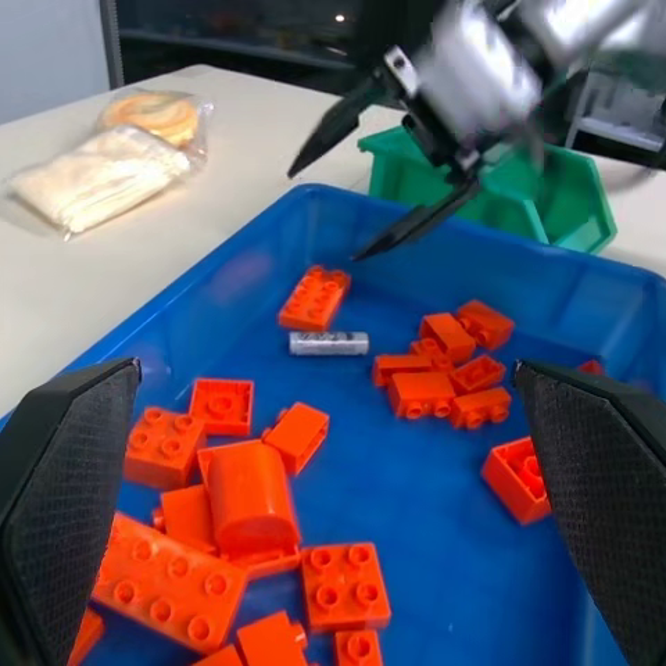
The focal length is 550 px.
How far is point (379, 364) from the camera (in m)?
0.295
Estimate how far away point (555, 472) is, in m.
0.086
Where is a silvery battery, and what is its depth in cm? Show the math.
Position in the image: (330, 343)
Edge pixels: (290, 343), (368, 343)
Size in the image = 368 - 290 = 78 px
Physical size: about 4.4 cm
Distance from the camera = focal length * physical size / size in the image = 550 * 4.4 / 78 = 31.0 cm
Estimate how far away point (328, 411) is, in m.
0.284
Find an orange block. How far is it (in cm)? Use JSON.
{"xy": [158, 582], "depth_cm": 19.5}
